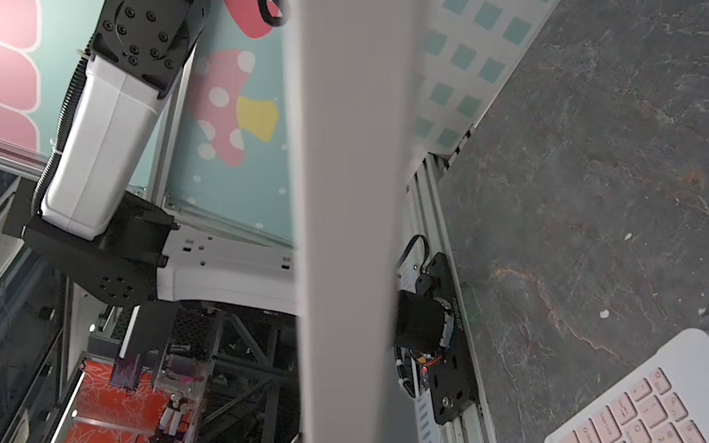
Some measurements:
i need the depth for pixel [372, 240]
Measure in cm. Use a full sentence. The camera sees pixel [372, 240] at a depth of 4.3 cm.
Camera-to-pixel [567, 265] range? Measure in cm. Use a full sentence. From the viewpoint of this photo, pixel [567, 265] is 41.8 cm away.
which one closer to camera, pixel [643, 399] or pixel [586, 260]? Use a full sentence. Comparing how far pixel [643, 399] and pixel [586, 260] are from the camera, the nearer is pixel [643, 399].
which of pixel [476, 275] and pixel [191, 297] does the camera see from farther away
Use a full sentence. Seen from the camera, of pixel [476, 275] and pixel [191, 297] the further one is pixel [476, 275].
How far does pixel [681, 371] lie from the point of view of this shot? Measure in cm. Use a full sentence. The camera depth at pixel [681, 371] is 29.7 cm.
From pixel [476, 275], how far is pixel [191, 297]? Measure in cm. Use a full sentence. The 3D distance between pixel [476, 275] and pixel [191, 297] comes to 32.4 cm.
